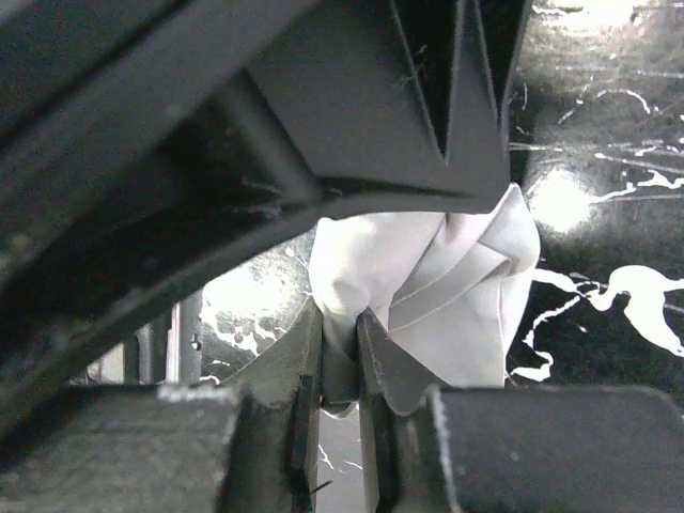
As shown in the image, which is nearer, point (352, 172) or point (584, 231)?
point (352, 172)

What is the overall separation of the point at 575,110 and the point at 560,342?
70 mm

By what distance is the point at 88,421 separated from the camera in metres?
0.032

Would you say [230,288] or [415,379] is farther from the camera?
[230,288]

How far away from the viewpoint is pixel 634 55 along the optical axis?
11.0 cm

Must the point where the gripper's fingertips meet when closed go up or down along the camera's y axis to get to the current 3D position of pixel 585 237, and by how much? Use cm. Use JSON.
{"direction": "up", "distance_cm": 2.6}

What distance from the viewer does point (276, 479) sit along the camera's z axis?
2.45 inches

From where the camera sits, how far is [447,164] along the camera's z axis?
0.280 ft

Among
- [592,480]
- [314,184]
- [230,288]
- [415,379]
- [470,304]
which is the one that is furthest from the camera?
[230,288]

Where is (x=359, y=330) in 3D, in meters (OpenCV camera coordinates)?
(0.004, 0.020, 0.118)

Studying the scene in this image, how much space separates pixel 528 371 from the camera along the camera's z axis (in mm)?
137

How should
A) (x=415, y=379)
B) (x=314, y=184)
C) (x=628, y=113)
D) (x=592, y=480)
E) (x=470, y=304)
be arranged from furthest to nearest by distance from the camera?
(x=470, y=304), (x=628, y=113), (x=415, y=379), (x=314, y=184), (x=592, y=480)

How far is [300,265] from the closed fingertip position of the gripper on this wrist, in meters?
0.040

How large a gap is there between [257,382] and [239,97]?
0.177 feet

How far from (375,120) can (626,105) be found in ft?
0.292

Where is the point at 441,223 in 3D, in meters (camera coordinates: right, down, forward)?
(0.031, -0.012, 0.137)

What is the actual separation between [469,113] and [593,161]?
55 mm

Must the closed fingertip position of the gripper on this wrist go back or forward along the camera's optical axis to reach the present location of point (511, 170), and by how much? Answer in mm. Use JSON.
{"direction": "back", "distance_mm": 18}

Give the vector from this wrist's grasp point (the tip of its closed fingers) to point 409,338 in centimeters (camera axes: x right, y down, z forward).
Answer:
(2.5, 0.9, 0.4)

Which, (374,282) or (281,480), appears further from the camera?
(374,282)

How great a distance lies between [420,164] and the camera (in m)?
0.078

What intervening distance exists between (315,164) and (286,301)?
135 mm

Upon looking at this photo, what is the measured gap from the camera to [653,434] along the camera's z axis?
31 mm

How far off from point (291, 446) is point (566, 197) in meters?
0.104

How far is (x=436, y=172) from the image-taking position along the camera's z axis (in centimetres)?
8.3

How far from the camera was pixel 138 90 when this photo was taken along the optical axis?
0.033 meters

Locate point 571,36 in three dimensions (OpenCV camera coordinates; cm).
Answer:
(6.3, -6.3, 11.7)
